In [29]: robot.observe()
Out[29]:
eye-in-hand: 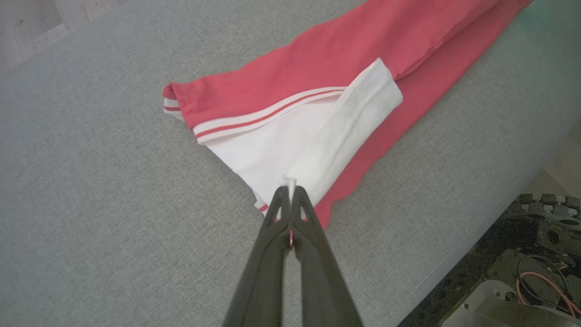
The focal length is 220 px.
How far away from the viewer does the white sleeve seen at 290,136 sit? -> ~16.9 centimeters
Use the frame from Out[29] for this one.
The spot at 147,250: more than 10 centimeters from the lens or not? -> yes
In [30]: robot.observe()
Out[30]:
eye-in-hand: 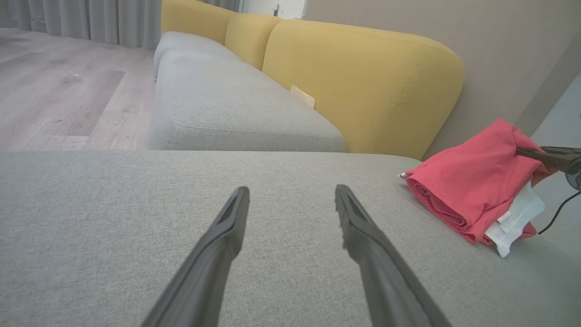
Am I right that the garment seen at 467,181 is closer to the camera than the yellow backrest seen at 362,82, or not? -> yes
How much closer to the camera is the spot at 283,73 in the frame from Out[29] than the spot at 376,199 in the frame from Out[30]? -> 13.3 centimeters
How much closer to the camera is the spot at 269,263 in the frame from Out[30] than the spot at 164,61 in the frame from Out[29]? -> 3.8 centimeters
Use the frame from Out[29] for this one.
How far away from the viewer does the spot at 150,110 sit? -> ~21.1 centimeters
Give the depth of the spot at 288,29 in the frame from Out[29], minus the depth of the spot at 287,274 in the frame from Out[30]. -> 5.1 centimeters
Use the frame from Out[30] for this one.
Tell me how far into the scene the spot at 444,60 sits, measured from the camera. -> ~62.9 centimeters
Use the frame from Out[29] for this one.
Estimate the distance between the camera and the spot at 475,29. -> ~23.2 centimeters
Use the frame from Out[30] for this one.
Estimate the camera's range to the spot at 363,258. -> ~7.5 centimeters
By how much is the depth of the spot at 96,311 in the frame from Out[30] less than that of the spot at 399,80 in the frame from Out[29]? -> 7.9 centimeters
